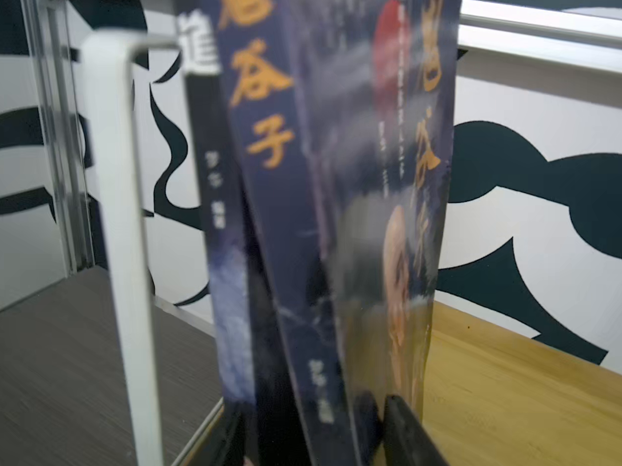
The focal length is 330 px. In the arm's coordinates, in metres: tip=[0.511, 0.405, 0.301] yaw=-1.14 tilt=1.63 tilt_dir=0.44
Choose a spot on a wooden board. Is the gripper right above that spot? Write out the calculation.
Wooden board: pixel (553, 435)
Going straight down, the gripper lands: below the image
Gap right in the image ~ 0.148 m
Gap up in the image ~ 0.058 m
Image right, in the arm's axes = (cos(yaw), sin(yaw)) = (cos(-1.14), sin(-1.14)) = (0.418, -0.909)
Image up, in the arm's axes = (-sin(yaw), cos(yaw)) = (0.909, 0.418)
Move = gap right * image right + gap up * image up = 0.148 * (0.418, -0.909) + 0.058 * (0.909, 0.418) = (0.115, -0.110) m
Target = tip + move = (0.511, 0.405) + (0.115, -0.110) = (0.626, 0.295) m
Distance to move = sqrt(0.115**2 + (-0.110)**2) = 0.159 m
Lined up (within 0.02 m)? 0.159 >= 0.02, so no
